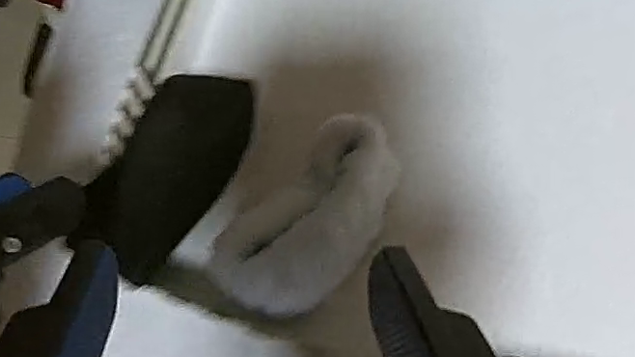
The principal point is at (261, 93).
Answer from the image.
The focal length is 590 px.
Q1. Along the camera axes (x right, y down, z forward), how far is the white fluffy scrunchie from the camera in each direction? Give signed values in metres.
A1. (0.018, 0.050, 0.202)

